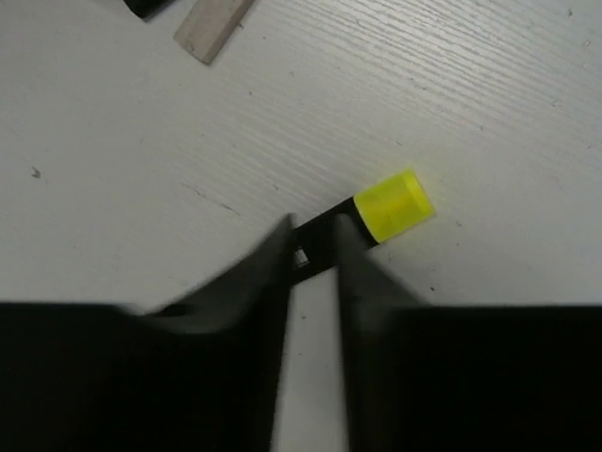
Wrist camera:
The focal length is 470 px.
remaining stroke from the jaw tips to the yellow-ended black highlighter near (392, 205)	5.1 centimeters
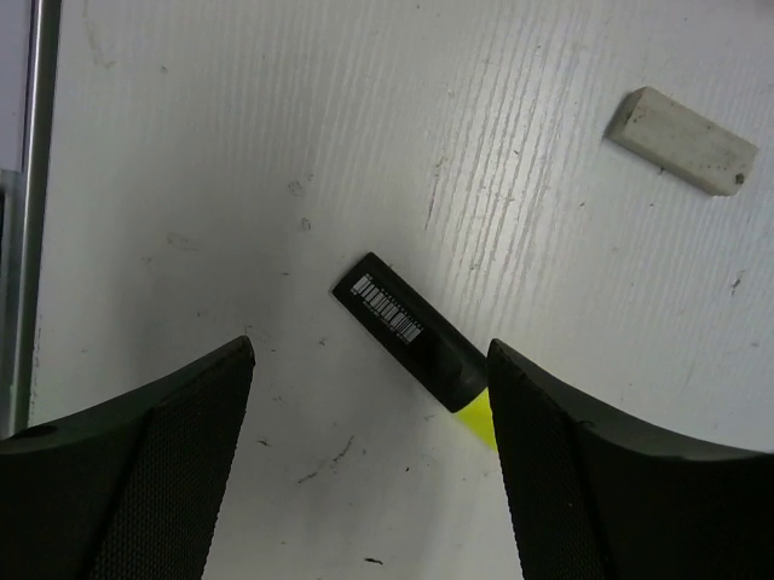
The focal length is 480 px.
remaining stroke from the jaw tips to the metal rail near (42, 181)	7.7 centimeters
